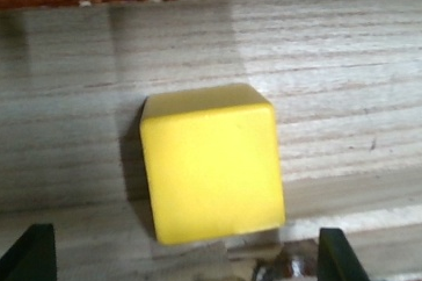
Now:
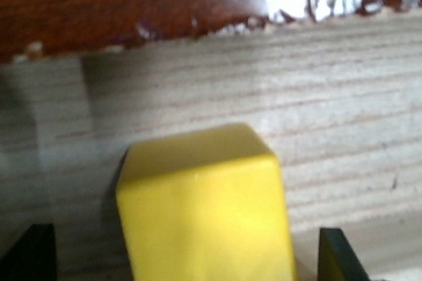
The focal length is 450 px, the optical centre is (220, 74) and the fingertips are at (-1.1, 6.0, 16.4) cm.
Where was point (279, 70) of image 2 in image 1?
[279, 40]
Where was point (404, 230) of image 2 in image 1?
[378, 183]
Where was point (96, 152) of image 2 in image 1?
[118, 101]
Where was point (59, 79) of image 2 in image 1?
[90, 36]
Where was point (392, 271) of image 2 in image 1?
[364, 211]
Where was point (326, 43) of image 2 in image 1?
[321, 18]
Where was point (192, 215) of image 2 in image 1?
[201, 148]
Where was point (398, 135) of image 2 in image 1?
[379, 103]
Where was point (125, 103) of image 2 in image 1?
[145, 60]
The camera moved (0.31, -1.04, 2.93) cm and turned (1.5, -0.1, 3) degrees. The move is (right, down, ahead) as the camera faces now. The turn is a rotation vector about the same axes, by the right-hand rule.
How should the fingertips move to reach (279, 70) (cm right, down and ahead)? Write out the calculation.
In image 1: (279, 40)
Lens distortion: small
Without the rotation = (279, 40) rotated by (-1.5, 0.1, -3) degrees = (278, 49)
Parallax in y = 49 - 70 = -21 px
Pixels from centre = 49 - 74 = -25 px
Depth = (focal length * move down - pixels from centre * move ahead) / parallax = (450 * (-1.04) - (-25) * 2.93) / (-21) = (-468 - (-73.25)) / (-21) = -394.75 / (-21) = 18.8 cm
Right of the camera = (x - centre x) * depth / focal length = (279 - 220) * 18.8 / 450 = 2.5 cm
Down from the camera = (y - centre y) * depth / focal length = (70 - 74) * 18.8 / 450 = -0.2 cm
From the fingertips = (right, down, depth) - fingertips = (2.5, -0.2, 18.8) - (-1.1, 6.0, 16.4) = (3.6, -6.2, 2.4) cm
Would the fingertips close on that exact spot? no
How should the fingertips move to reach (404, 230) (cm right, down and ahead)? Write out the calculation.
In image 1: (378, 183)
Lens distortion: small
Without the rotation = (378, 183) rotated by (-1.5, 0.1, -3) degrees = (386, 187)
Parallax in y = 187 - 230 = -43 px
Pixels from centre = 187 - 74 = 113 px
Depth = (focal length * move down - pixels from centre * move ahead) / parallax = (450 * (-1.04) - 113 * 2.93) / (-43) = (-468 - 331.09) / (-43) = -799.09 / (-43) = 18.6 cm
Right of the camera = (x - centre x) * depth / focal length = (404 - 220) * 18.6 / 450 = 7.6 cm
Down from the camera = (y - centre y) * depth / focal length = (230 - 74) * 18.6 / 450 = 6.4 cm
From the fingertips = (right, down, depth) - fingertips = (7.6, 6.4, 18.6) - (-1.1, 6.0, 16.4) = (8.7, 0.4, 2.2) cm
Would the fingertips close on that exact spot? no
